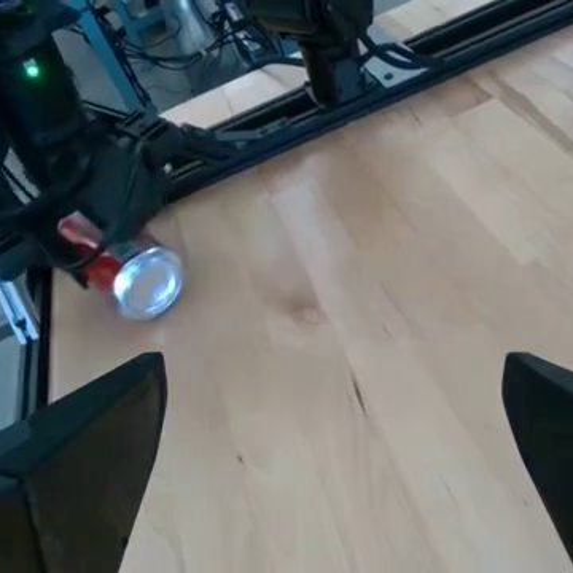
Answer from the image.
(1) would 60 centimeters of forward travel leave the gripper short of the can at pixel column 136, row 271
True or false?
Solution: False
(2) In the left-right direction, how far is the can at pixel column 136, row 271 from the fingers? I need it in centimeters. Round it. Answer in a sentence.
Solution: The TCP must translate sideways to align with the can at pixel column 136, row 271, by 13 centimeters to the left.
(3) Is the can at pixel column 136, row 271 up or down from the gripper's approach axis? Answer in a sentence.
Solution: In the gripper's frame, pointing straight at the can at pixel column 136, row 271 requires the gripper to move down.
